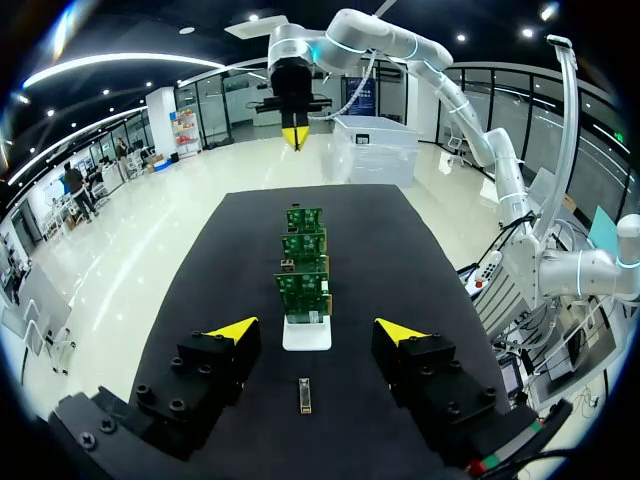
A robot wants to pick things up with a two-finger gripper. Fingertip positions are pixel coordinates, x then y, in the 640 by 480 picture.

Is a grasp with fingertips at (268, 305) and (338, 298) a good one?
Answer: No

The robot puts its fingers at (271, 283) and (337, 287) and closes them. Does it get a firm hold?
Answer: Yes

